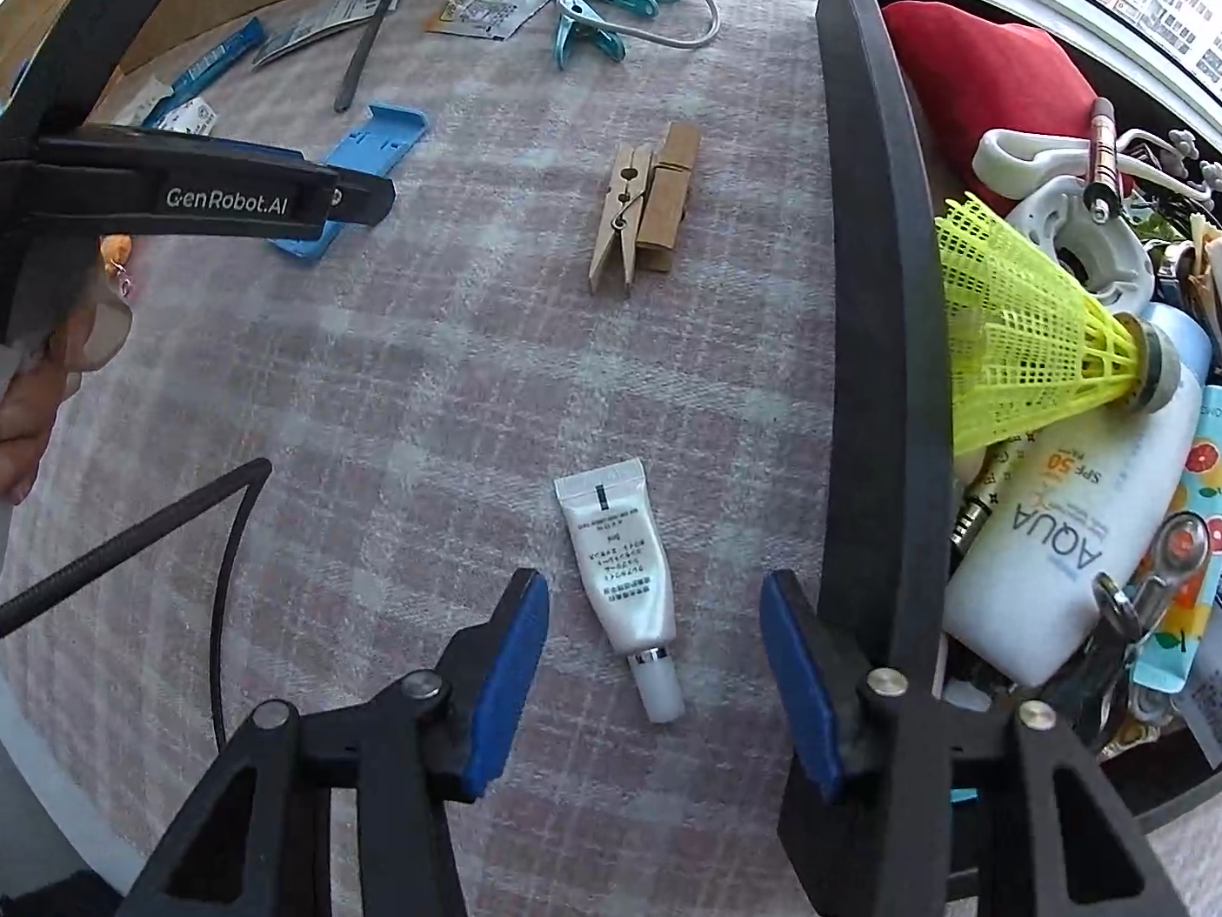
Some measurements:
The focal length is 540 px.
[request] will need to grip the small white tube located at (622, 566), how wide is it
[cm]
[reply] Somewhere near 2.1 cm.
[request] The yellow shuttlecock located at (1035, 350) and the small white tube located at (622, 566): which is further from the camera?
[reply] Looks like the small white tube.
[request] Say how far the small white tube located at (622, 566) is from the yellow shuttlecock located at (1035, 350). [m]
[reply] Straight line: 0.109 m.
